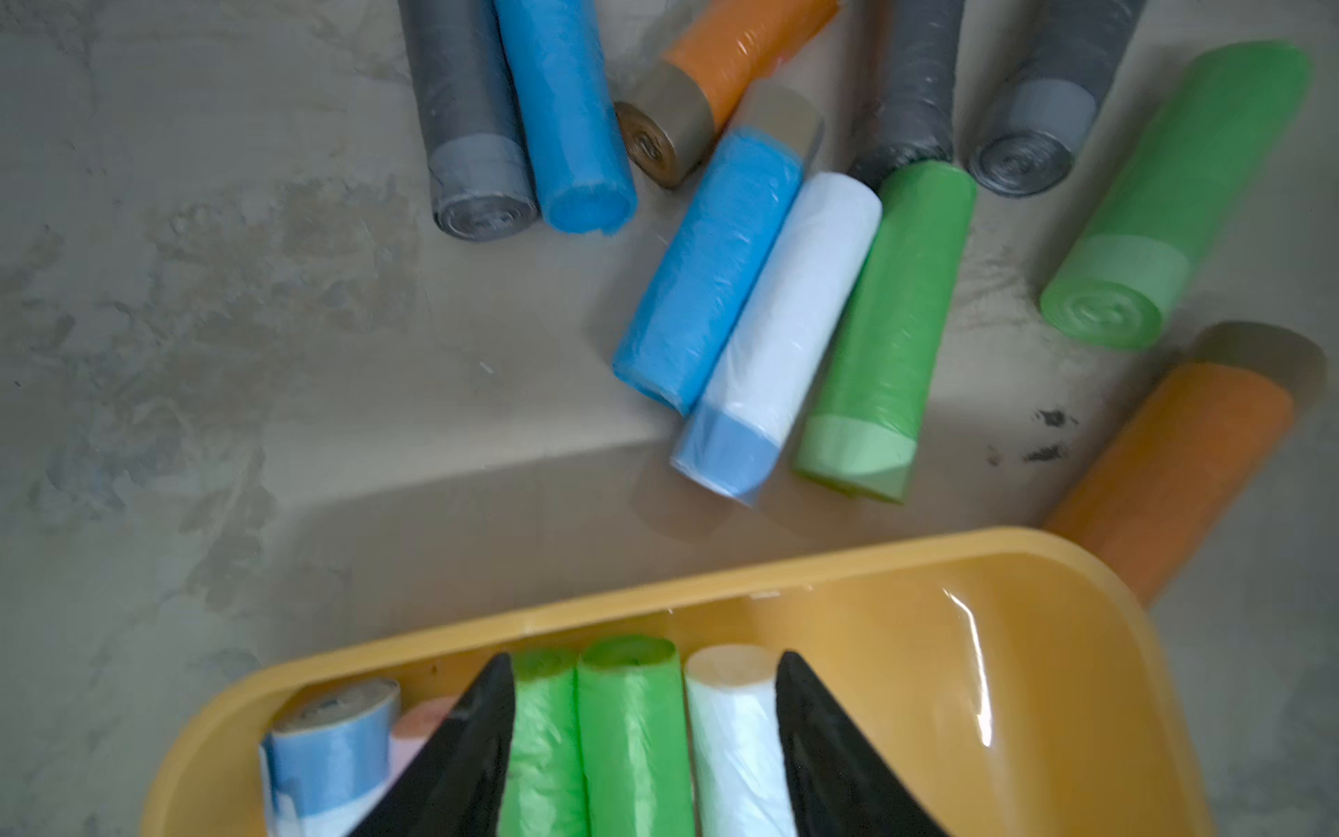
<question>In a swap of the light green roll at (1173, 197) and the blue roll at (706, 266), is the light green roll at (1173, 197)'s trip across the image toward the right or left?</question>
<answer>left</answer>
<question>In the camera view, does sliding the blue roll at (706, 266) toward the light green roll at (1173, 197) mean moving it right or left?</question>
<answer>right</answer>
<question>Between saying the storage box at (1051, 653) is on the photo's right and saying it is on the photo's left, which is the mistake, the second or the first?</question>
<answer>the second</answer>
